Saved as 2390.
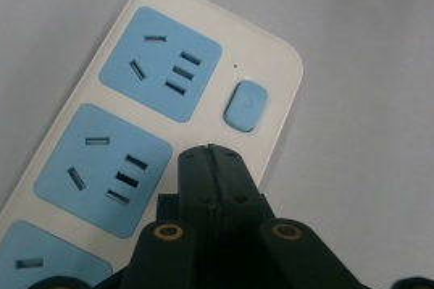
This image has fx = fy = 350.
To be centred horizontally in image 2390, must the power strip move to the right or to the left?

Right.

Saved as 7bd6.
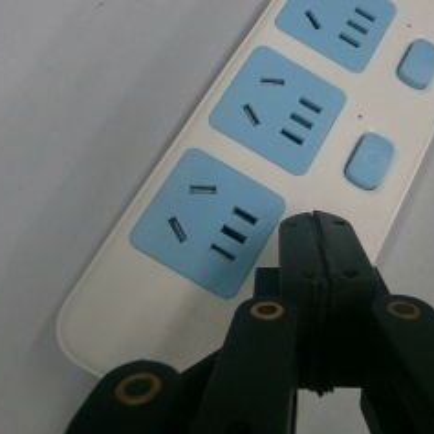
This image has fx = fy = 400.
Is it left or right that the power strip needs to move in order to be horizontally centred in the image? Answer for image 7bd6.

Left.

